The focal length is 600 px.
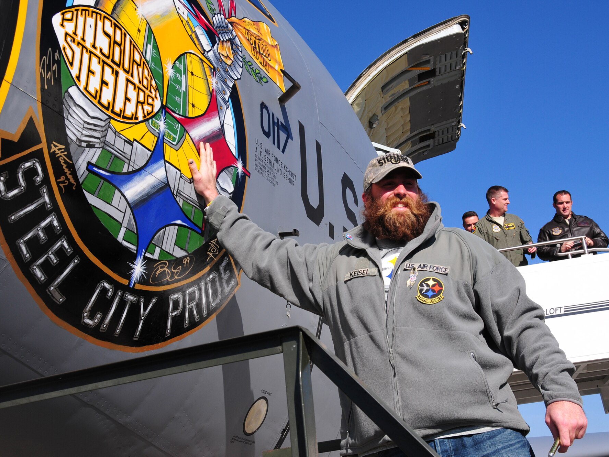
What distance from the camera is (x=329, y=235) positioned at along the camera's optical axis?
4.31m

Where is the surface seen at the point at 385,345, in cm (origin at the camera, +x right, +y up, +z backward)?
(32, -46, -233)

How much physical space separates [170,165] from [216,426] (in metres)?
1.21

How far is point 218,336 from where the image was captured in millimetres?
2775

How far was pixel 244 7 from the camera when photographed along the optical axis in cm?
374

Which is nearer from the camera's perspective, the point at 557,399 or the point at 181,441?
the point at 557,399

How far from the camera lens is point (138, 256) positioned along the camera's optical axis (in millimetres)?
2397

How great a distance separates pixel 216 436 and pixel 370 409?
1.20m

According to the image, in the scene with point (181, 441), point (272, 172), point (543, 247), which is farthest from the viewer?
point (543, 247)

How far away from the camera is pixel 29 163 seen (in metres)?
1.99

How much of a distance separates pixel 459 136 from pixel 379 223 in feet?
30.2

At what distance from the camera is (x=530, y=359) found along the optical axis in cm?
236

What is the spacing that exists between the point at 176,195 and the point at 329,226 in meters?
1.87

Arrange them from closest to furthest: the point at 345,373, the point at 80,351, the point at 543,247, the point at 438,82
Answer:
the point at 345,373
the point at 80,351
the point at 543,247
the point at 438,82

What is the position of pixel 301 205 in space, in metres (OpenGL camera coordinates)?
(-0.02, 0.15, -3.86)

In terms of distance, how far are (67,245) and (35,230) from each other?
132 mm

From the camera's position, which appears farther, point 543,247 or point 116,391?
point 543,247

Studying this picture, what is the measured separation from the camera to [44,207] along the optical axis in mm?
2028

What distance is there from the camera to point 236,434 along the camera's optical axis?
289cm

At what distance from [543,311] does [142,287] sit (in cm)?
163

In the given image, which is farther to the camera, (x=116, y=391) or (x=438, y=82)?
(x=438, y=82)

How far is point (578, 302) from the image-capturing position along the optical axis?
683 centimetres

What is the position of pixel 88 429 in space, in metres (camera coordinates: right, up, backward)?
(-0.80, -0.75, -2.23)
